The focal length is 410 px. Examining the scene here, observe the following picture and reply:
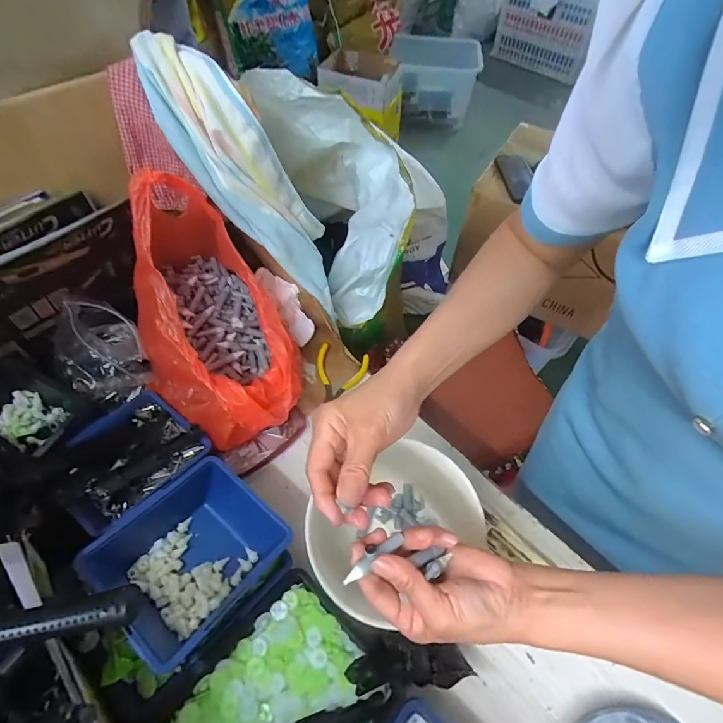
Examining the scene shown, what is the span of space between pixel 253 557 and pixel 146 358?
0.284 m

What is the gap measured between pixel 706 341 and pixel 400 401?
0.584 ft

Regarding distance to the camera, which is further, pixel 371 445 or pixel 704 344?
pixel 371 445

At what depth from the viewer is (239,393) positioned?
421 millimetres

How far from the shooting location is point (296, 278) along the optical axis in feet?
1.772

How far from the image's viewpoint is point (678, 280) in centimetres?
21.2

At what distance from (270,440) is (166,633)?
221mm

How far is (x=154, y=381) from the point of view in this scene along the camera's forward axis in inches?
19.84

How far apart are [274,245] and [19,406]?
14.02 inches

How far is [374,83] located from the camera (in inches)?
64.84

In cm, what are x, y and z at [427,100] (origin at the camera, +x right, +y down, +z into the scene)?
(34.0, -134.5, 209.2)

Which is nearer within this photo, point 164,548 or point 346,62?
point 164,548

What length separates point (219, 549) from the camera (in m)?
0.404

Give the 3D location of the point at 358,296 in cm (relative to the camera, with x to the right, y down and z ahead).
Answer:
(-0.4, -10.3, 63.7)

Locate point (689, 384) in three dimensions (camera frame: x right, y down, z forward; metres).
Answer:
(0.180, 0.013, 0.223)

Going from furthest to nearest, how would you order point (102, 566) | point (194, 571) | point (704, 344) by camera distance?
1. point (194, 571)
2. point (102, 566)
3. point (704, 344)

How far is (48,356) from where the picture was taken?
487mm

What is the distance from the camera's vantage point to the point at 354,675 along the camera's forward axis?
34.0 cm

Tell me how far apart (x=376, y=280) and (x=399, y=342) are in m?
0.259

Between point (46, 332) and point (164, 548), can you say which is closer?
point (164, 548)

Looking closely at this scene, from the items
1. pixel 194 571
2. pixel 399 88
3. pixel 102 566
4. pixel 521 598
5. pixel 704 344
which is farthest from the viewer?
pixel 399 88

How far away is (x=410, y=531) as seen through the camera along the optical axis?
288 mm

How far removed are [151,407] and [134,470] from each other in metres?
0.082
